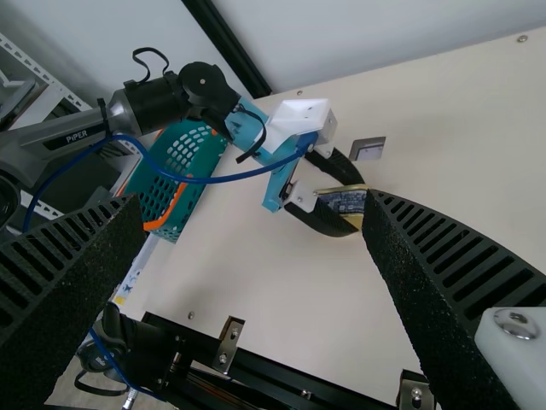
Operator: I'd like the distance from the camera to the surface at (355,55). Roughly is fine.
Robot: ~751 millimeters.
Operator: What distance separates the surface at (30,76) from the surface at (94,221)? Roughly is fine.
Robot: ~1331 millimeters.
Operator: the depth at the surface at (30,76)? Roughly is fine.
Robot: ~1101 millimeters.
